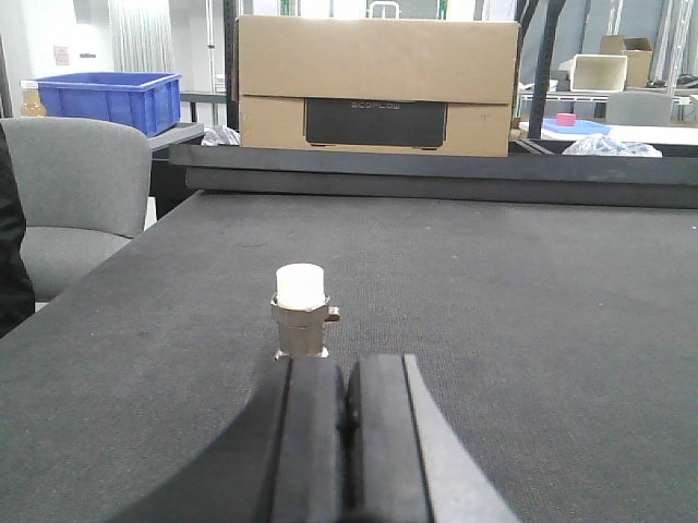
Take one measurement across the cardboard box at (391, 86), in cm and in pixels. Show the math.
True size: about 44.0 cm
Edge pixels: (239, 83), (513, 89)
Apparent size = sqrt((513 - 239)^2 + (89 - 83)^2) = 274 px
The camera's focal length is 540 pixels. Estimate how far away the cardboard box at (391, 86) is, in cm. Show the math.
Distance = focal length * true size / apparent size = 540 * 44.0 / 274 = 86.7 cm
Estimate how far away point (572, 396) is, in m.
0.398
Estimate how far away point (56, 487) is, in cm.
30.7
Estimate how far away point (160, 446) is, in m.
0.343
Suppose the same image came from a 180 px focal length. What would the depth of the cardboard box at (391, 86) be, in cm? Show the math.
Distance = focal length * true size / apparent size = 180 * 44.0 / 274 = 28.9 cm
